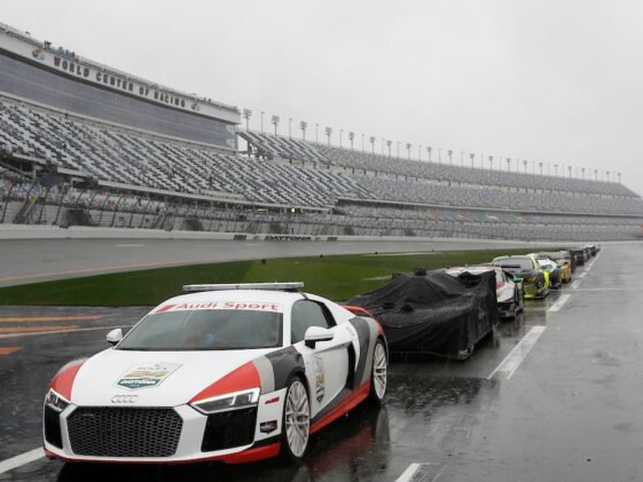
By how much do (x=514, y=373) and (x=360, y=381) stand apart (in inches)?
121

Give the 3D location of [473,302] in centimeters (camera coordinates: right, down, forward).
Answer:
(231, 94, 1163)

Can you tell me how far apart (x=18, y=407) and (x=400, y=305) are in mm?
5814

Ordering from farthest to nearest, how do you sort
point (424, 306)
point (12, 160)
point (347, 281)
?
point (12, 160)
point (347, 281)
point (424, 306)

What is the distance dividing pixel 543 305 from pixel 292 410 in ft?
51.6

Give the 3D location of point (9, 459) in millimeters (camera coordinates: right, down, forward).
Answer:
(-2486, 1748, 6181)

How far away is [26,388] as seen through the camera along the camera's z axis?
361 inches

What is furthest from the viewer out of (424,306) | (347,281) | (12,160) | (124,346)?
(12,160)

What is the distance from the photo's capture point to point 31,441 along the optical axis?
677 centimetres

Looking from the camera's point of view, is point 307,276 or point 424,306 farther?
point 307,276

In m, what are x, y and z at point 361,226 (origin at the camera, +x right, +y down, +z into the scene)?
(4.01, -1.47, 76.65)

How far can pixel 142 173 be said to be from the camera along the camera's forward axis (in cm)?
7214

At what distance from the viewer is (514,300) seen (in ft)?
53.7

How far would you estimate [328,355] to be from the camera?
688cm

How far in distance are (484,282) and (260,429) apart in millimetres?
8185

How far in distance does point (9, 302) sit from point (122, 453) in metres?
17.5

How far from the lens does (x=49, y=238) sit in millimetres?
40534

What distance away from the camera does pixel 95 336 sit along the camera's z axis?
14168mm

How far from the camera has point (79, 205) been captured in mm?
43771

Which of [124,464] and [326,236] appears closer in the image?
[124,464]

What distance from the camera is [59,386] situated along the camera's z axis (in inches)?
227

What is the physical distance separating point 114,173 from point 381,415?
62.7m

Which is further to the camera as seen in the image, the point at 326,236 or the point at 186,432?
the point at 326,236
